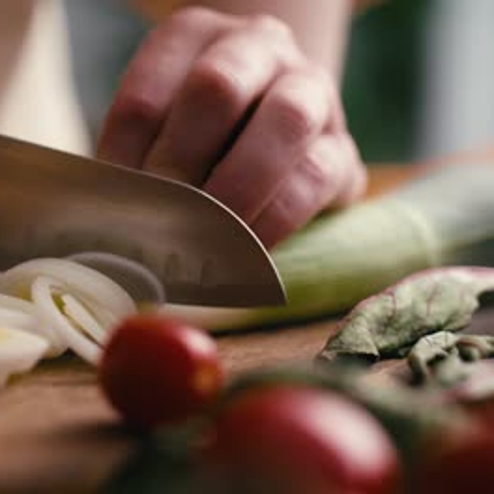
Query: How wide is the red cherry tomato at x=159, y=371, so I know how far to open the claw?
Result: 3.0 cm
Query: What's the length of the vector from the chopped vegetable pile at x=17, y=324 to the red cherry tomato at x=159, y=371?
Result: 7.2 cm
